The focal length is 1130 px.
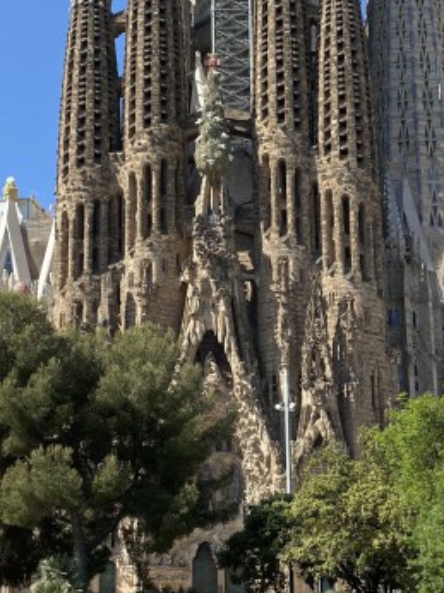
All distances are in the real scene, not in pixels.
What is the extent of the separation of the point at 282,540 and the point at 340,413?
1914 cm

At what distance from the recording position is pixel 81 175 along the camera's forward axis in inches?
2286

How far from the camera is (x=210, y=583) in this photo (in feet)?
171

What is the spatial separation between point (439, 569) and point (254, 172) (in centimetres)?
3881

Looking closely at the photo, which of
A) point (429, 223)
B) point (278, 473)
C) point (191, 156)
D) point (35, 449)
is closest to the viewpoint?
point (35, 449)

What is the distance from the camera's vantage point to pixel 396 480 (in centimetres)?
2552

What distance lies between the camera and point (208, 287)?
53689mm

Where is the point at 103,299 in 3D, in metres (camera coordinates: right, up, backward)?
(-5.76, -0.12, -55.82)

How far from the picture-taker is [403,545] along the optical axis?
2746 centimetres

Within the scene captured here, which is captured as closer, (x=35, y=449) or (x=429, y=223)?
(x=35, y=449)

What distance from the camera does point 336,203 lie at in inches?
2156

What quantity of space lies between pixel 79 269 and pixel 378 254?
586 inches

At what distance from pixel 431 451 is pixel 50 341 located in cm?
1168

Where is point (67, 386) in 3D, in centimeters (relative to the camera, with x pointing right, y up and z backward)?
(-395, -231, -2940)

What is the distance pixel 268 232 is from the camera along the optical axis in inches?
2178

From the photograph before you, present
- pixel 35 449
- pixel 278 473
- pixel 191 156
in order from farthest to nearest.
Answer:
pixel 191 156
pixel 278 473
pixel 35 449

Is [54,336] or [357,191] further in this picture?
[357,191]

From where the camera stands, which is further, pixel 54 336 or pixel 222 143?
pixel 222 143

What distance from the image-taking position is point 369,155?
56123 mm

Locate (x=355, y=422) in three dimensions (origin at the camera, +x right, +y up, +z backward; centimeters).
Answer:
(614, -578, -5156)

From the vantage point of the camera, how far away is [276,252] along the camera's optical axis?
179 feet

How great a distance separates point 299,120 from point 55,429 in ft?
103

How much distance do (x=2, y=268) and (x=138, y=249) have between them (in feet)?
78.8
